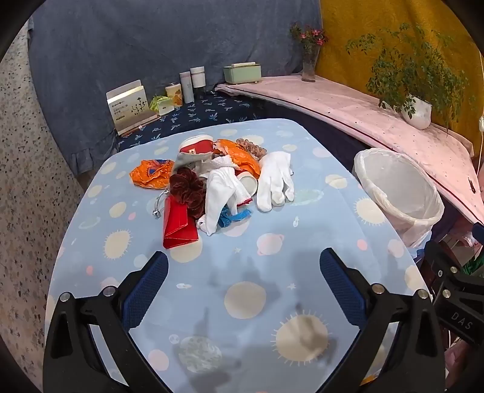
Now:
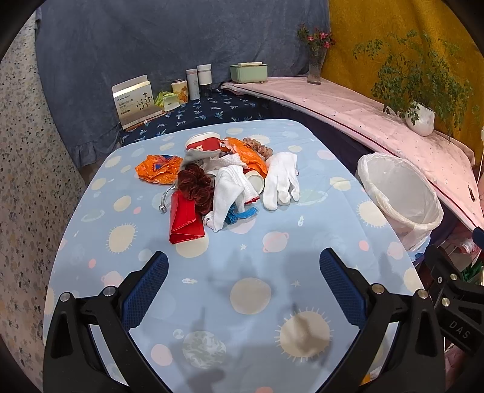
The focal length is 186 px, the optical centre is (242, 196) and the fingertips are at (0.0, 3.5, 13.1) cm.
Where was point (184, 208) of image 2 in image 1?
[176, 212]
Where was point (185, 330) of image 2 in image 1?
[180, 335]
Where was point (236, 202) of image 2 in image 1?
[227, 204]
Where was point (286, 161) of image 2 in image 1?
[279, 161]
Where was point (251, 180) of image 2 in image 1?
[243, 182]
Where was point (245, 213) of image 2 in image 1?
[238, 215]
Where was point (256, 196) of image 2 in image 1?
[248, 198]
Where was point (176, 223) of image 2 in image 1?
[168, 228]
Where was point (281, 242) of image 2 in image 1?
[275, 245]
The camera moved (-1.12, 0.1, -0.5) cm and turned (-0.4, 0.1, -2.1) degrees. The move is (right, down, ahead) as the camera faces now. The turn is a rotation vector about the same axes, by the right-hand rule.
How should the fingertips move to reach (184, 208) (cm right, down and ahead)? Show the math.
In image 1: (176, 212)
Lens distortion: small
Corrected for the turn = (176, 212) rotated by (0.4, -0.1, 2.1) degrees = (175, 208)
Shift in x = 175 - 184 = -9 px, too small to triangulate
Estimated depth ≈ 26.5 cm
Right of the camera ≈ -8.6 cm
Down from the camera ≈ 1.8 cm
Offset = (right, down, depth) - fingertips = (-8.6, 1.8, 26.5) - (0.0, 3.5, 13.1) = (-8.6, -1.7, 13.4) cm
Between the fingers? no
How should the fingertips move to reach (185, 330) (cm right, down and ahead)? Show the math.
In image 1: (180, 335)
Lens distortion: too large to triangulate
Estimated depth ≈ 17.0 cm
Right of the camera ≈ -6.8 cm
Down from the camera ≈ 15.9 cm
Offset = (right, down, depth) - fingertips = (-6.8, 15.9, 17.0) - (0.0, 3.5, 13.1) = (-6.8, 12.4, 3.9) cm
Between the fingers? no
